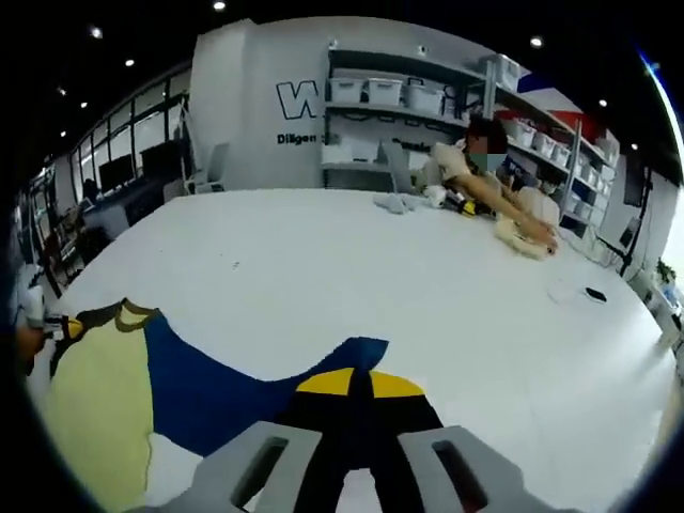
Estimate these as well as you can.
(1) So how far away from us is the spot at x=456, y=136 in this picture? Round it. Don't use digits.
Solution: Two hundred fifteen centimetres.
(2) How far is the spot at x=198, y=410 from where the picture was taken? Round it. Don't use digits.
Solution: Seventeen centimetres.
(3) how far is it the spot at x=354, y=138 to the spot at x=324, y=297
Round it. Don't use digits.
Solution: Two hundred centimetres.
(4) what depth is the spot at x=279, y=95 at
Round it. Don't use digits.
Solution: One hundred eighty-six centimetres.
